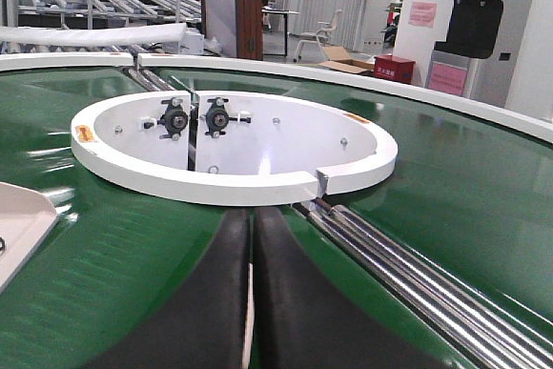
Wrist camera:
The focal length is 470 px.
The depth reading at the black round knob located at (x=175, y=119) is 113 cm.
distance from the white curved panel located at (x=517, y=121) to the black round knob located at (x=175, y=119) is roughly 92 cm
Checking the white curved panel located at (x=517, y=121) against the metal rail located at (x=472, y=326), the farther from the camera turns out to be the white curved panel.
